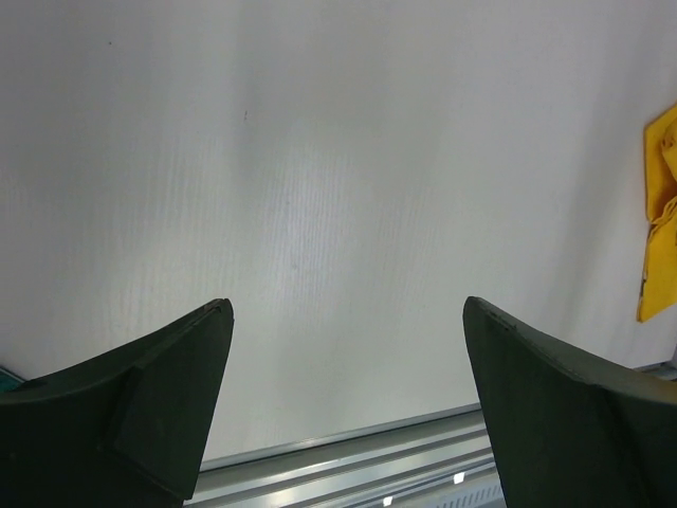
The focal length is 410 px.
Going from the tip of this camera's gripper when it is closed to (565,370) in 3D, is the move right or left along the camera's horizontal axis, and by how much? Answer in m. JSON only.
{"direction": "right", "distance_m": 0.043}

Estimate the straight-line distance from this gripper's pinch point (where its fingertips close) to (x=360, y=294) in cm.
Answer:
21.4

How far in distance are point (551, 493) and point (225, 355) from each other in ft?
0.341

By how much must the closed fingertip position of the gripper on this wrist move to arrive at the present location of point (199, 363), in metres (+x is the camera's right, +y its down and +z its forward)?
(-0.042, 0.012, -0.032)

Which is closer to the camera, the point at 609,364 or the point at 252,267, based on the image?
the point at 609,364

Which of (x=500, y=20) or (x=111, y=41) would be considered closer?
(x=111, y=41)

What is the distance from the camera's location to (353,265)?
35.0cm

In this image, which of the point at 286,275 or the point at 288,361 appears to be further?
the point at 288,361

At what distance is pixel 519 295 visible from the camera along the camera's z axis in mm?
463

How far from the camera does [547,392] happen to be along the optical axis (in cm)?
8.6

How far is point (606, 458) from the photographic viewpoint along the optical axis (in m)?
0.066

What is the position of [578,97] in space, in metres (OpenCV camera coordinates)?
(0.242, -0.162, 0.422)

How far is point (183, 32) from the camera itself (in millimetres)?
250

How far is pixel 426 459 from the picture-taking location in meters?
0.466

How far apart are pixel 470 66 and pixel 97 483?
0.376m

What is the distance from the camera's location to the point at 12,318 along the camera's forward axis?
0.814ft

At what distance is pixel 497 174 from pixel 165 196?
298 millimetres

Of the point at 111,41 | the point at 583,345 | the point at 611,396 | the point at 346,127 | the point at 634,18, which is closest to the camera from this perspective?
the point at 611,396

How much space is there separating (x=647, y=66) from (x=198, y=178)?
1.651 feet

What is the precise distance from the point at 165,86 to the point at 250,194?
8.5 centimetres

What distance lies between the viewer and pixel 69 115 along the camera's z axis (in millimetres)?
235

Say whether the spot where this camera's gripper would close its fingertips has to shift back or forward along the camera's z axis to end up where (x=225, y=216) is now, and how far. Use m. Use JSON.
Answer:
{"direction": "forward", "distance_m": 0.141}

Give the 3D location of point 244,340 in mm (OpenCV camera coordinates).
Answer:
(-77, 67, 323)

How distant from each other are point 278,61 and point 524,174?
0.879 ft

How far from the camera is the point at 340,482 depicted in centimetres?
41.1

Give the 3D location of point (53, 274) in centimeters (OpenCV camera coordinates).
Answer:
(-17.9, 1.2, 25.2)

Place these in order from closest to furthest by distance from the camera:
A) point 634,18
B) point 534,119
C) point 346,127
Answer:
point 346,127 → point 534,119 → point 634,18
